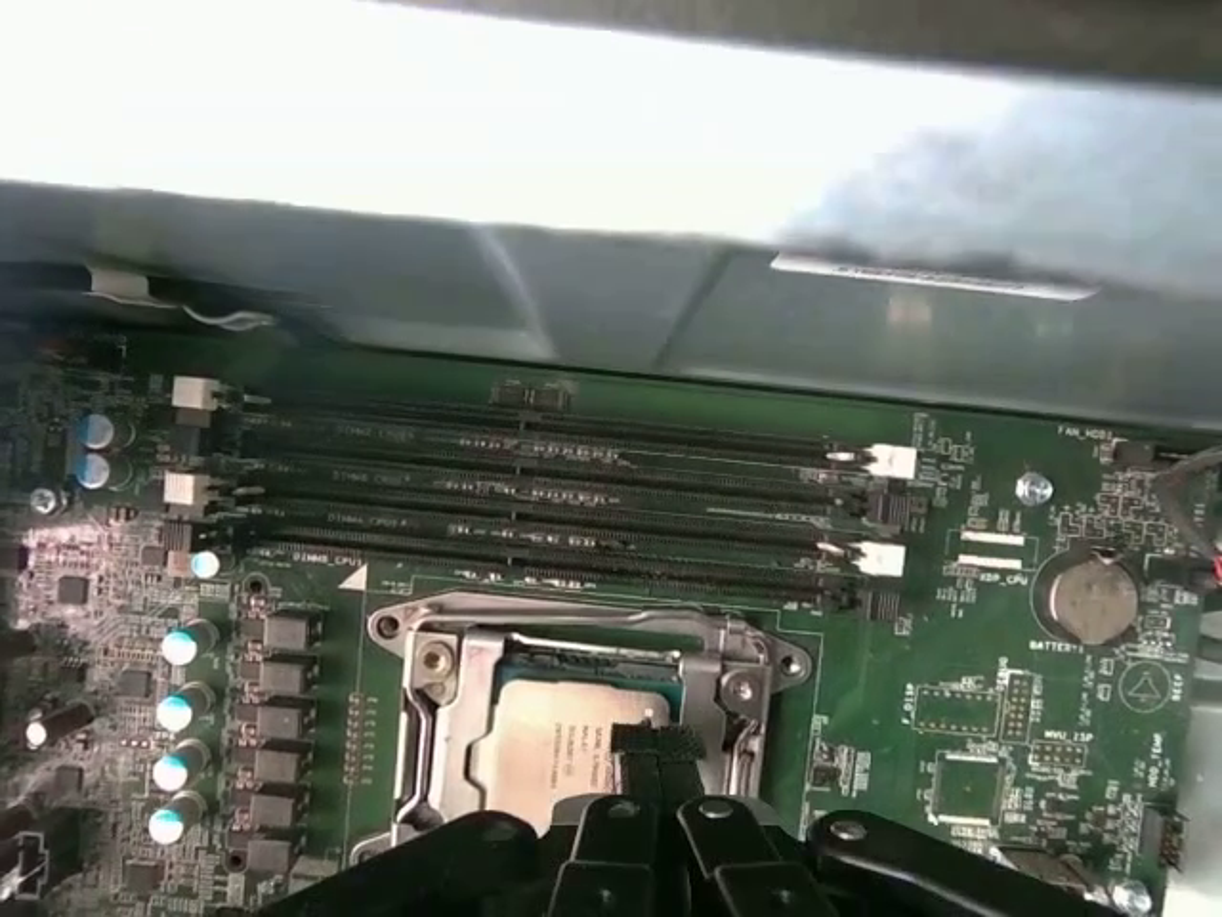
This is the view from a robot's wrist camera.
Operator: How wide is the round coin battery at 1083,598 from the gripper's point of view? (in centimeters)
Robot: 2.1 centimeters
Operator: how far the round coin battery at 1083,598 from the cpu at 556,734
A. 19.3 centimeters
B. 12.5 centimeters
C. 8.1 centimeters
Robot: B.
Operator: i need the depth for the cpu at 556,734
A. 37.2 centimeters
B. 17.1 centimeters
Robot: B.
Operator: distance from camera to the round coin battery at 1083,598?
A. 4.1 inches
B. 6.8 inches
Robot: B.
